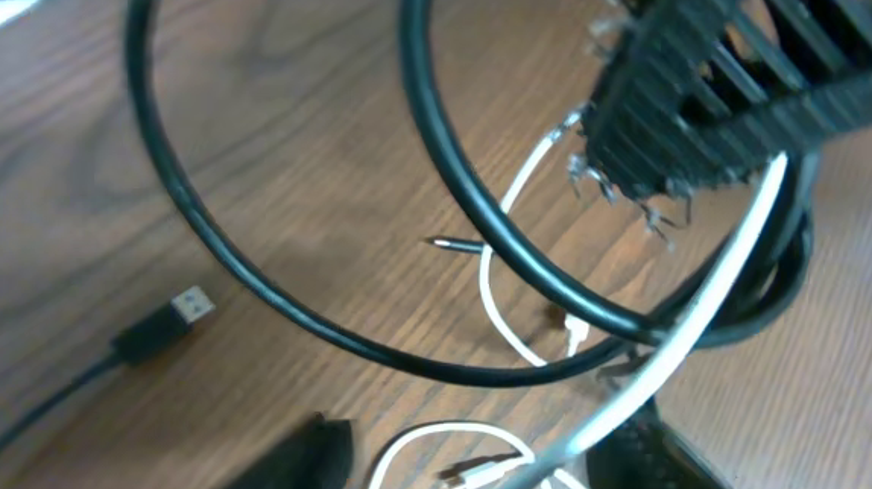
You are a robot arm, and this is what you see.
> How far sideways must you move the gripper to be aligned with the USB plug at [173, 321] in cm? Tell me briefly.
About 13.0 cm to the left, I think.
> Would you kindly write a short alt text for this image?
Black and white cables looping over a brown wood-grain surface.
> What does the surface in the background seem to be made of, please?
Wood or wood-look material
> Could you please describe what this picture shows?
Several black and white cables, one with a USB plug, lie on or hang above a brown wood-grain surface, with a black slatted object at the upper right.
